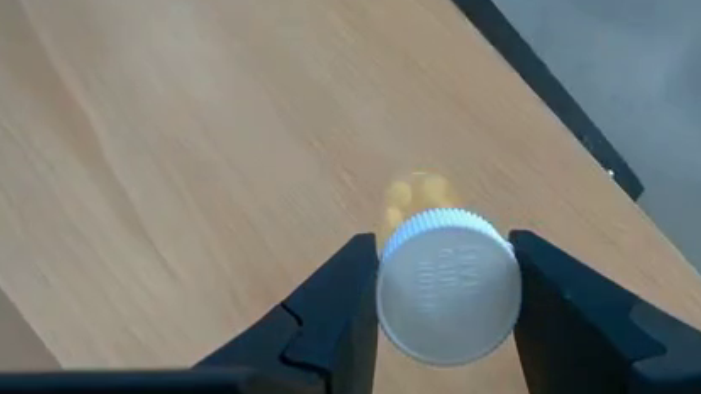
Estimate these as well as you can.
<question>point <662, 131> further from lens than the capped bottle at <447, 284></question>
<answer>yep</answer>
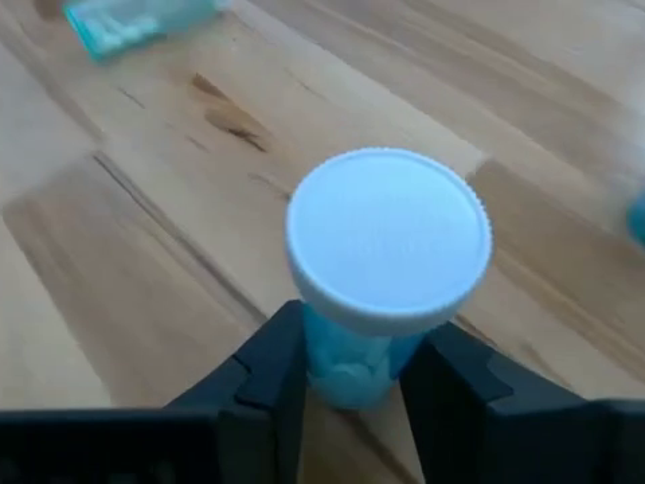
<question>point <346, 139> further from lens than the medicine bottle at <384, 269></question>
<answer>yep</answer>
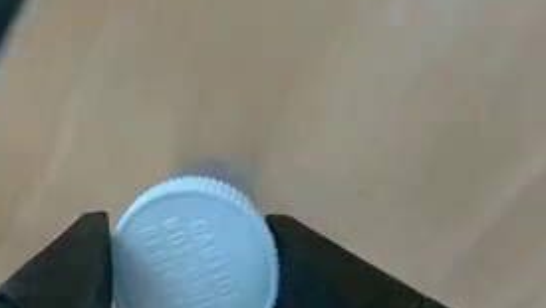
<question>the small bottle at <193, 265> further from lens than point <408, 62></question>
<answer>nope</answer>
